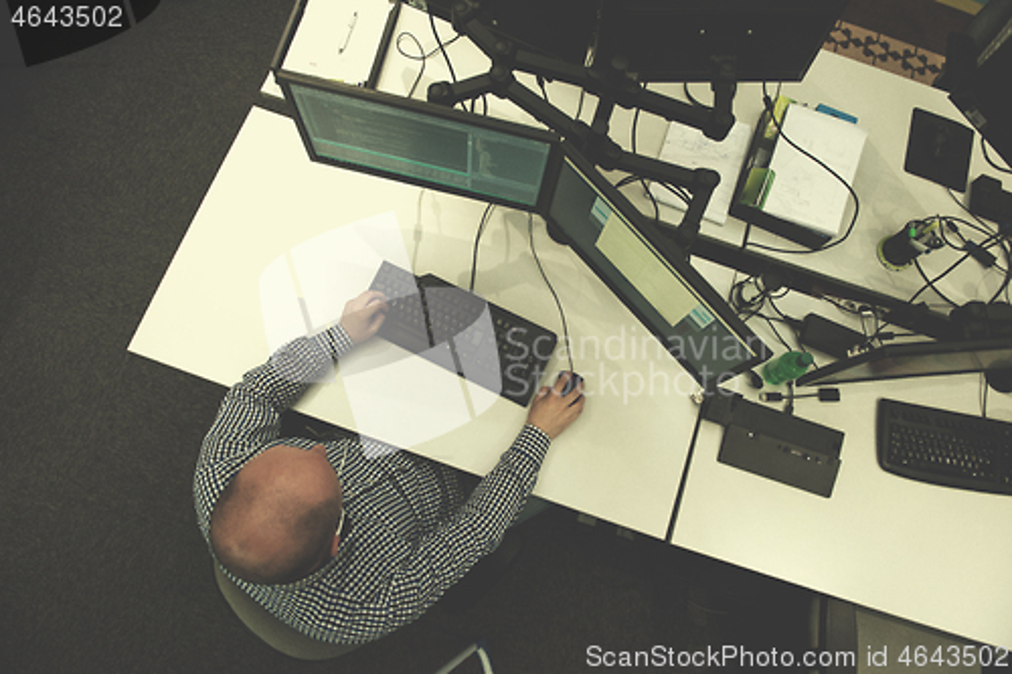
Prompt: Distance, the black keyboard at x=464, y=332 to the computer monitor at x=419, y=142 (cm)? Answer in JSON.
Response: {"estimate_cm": 42}

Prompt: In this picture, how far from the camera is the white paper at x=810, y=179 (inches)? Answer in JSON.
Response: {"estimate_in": 60}

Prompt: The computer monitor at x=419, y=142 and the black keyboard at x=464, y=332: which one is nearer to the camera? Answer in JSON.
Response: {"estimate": "computer monitor"}

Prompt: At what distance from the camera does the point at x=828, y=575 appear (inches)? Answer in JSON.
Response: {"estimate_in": 55}

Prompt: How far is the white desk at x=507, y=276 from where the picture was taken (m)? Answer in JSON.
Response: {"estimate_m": 1.55}

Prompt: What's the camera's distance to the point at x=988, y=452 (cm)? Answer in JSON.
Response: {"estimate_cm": 146}

